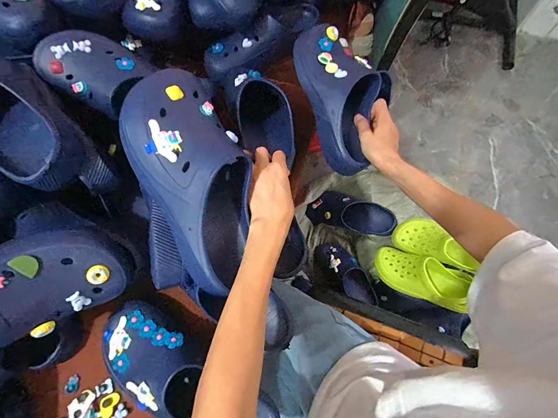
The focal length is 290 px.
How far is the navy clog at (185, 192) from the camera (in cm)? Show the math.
Edge pixels: (131, 88), (234, 279)
True span ≈ 27.6 cm
Apparent span = √((234 − 131)² + (279 − 88)²) = 217 px
Depth = focal length × true span ÷ apparent span = 290 × 27.6 ÷ 217 = 36.9 cm
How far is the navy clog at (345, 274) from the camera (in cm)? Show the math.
Edge pixels: (322, 243), (374, 306)
True span ≈ 26.9 cm
Apparent span = √((374 − 322)² + (306 − 243)²) = 82 px
Depth = focal length × true span ÷ apparent span = 290 × 26.9 ÷ 82 = 95.1 cm
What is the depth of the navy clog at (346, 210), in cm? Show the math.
Edge pixels: (307, 204), (397, 222)
True span ≈ 31.4 cm
Apparent span = √((397 − 307)² + (222 − 204)²) = 92 px
Depth = focal length × true span ÷ apparent span = 290 × 31.4 ÷ 92 = 99.0 cm
